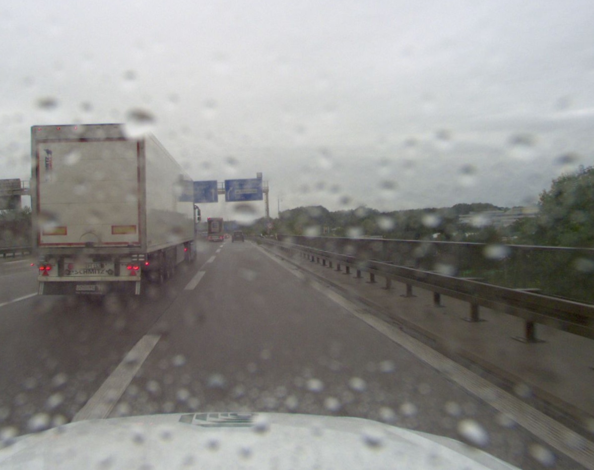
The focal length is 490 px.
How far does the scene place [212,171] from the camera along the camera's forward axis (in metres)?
76.4

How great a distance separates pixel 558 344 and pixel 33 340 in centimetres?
676

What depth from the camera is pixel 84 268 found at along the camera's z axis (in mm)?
9361

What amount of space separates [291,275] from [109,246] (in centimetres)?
851

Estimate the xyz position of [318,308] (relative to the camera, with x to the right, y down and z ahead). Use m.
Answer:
(0.32, 1.41, 9.67)

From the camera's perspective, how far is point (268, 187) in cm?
7799

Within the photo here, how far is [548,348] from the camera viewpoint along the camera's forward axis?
6.06 meters

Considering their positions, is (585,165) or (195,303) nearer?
(195,303)

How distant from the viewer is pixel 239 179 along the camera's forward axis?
77.1 m

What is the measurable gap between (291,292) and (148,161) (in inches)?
192

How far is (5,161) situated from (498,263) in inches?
366

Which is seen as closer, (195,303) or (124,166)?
(124,166)

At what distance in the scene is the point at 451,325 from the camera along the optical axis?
24.6 ft

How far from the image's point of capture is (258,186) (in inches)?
3054

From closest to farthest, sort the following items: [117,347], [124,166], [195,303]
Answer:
[117,347], [124,166], [195,303]

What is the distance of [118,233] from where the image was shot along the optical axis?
9.42 metres

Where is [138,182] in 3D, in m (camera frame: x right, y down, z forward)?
(-3.29, -1.05, 9.55)

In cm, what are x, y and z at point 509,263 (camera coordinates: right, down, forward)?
(329, 45, 861)

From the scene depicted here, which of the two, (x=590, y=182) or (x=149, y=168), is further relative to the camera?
(x=590, y=182)

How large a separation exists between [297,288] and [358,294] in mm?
2405

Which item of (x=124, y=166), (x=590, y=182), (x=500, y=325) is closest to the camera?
(x=500, y=325)

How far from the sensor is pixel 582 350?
5.90m

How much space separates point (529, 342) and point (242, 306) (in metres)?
5.17
